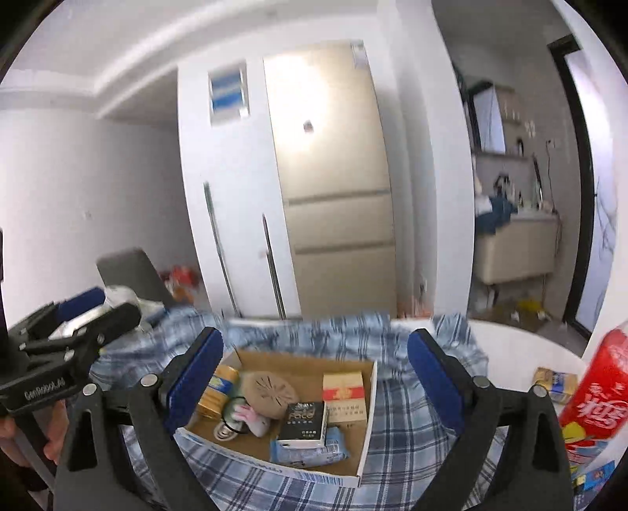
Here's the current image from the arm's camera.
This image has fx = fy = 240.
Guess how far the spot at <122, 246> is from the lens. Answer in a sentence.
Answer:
The estimated depth of the spot at <122, 246> from the camera is 2.13 m.
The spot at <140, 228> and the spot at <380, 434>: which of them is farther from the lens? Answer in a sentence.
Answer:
Comparing the spot at <140, 228> with the spot at <380, 434>, the object at greater depth is the spot at <140, 228>.
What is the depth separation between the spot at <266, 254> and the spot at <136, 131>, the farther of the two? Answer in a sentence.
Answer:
The difference in camera distance, the spot at <136, 131> minus the spot at <266, 254>, is 0.73 m.
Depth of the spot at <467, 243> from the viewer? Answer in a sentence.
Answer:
The spot at <467, 243> has a depth from the camera of 1.14 m.
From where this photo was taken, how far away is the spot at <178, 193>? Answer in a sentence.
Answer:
In camera coordinates, the spot at <178, 193> has a depth of 3.08 m.
